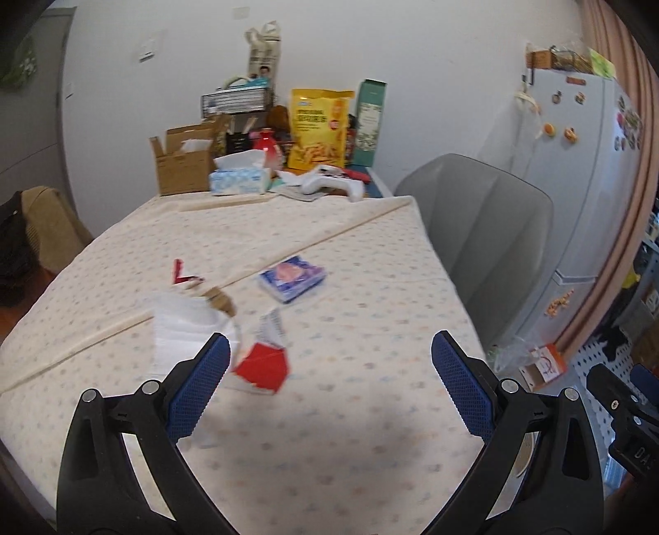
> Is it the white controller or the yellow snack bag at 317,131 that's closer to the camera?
The nearer one is the white controller.
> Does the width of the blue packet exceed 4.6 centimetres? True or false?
true
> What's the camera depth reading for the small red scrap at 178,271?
30.6 centimetres or so.
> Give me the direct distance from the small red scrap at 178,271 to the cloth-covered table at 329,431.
Best guess: 27.7 centimetres.
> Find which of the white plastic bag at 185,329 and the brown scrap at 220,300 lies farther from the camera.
The brown scrap is further.
